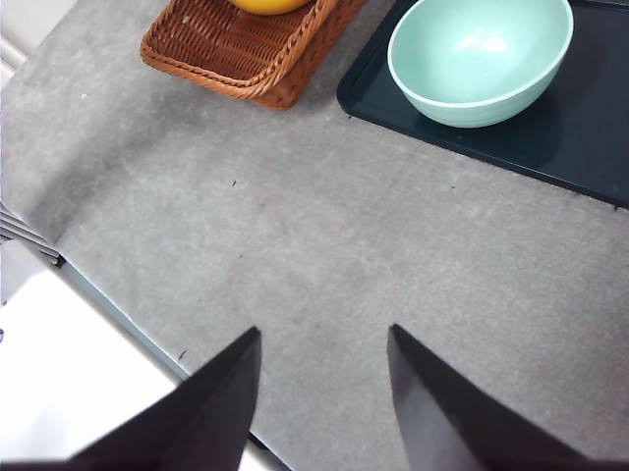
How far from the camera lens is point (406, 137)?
1.199ft

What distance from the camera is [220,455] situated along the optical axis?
9.0cm

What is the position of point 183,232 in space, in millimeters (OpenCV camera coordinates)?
(-129, -2, 412)

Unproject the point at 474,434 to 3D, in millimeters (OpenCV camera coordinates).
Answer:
(24, 32, 72)

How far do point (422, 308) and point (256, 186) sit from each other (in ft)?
0.616

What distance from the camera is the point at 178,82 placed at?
0.507 metres

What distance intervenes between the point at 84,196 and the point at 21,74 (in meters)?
0.327

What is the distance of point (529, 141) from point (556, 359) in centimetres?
15.3

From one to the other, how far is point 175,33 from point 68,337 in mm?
321

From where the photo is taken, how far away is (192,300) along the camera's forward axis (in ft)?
1.236

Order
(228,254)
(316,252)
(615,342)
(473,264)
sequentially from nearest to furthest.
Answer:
1. (615,342)
2. (473,264)
3. (316,252)
4. (228,254)

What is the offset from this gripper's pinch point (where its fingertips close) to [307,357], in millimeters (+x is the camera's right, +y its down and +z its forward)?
(-12, 59, 195)

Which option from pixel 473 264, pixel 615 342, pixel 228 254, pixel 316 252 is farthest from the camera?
pixel 228 254

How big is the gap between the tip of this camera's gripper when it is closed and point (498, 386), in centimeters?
18.9

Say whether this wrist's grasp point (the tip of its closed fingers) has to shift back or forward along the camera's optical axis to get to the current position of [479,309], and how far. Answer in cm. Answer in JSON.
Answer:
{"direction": "forward", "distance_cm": 16.6}

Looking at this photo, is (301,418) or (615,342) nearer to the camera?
(615,342)

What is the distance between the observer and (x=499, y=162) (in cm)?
32.0

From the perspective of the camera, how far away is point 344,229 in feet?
1.147

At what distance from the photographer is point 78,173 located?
50.8 cm

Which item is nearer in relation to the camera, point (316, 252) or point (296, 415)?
point (296, 415)

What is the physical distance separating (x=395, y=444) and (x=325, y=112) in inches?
11.00

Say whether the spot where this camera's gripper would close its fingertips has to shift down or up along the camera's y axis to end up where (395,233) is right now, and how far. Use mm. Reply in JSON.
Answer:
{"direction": "up", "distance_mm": 31}

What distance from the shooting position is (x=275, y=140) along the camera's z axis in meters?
0.416

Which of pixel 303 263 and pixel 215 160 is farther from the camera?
pixel 215 160

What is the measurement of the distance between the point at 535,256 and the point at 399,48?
17.9cm

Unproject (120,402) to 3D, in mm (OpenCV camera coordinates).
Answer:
(-163, 137, 360)

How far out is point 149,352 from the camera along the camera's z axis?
14.77 inches
